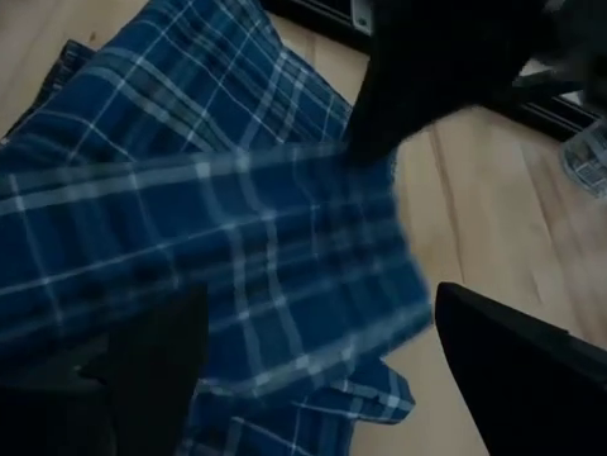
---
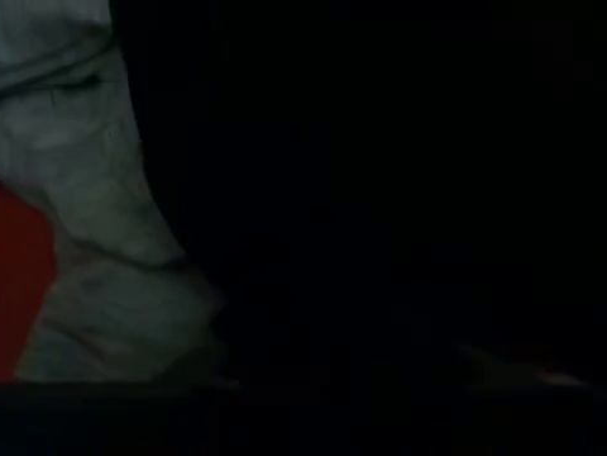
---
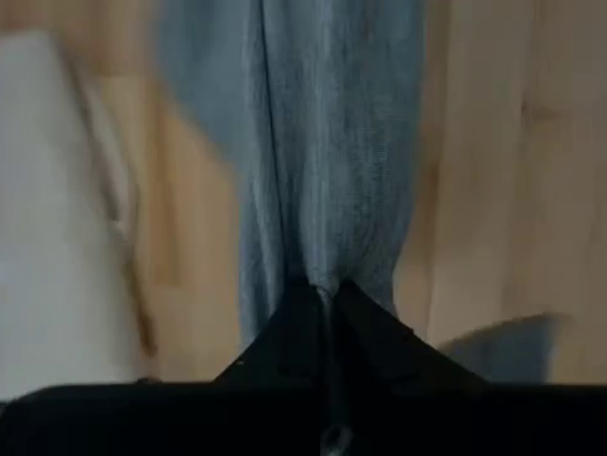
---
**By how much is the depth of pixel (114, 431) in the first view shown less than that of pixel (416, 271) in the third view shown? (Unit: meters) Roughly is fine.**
0.23 metres

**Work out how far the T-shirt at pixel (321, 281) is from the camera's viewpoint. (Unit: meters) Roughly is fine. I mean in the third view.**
0.11 metres

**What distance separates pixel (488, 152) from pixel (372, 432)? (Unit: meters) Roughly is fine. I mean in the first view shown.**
0.35 metres

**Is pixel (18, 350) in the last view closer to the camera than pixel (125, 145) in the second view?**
no

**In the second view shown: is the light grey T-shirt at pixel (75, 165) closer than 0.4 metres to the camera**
yes

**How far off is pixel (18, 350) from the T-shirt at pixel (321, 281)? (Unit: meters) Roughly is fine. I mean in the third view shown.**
0.35 metres

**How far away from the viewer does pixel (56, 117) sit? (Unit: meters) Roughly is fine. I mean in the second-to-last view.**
0.18 metres

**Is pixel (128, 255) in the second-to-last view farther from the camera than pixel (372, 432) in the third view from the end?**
no

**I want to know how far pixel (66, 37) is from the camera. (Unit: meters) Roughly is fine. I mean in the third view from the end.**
0.29 metres

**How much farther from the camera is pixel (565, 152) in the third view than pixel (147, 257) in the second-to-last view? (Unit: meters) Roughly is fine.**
0.09 metres

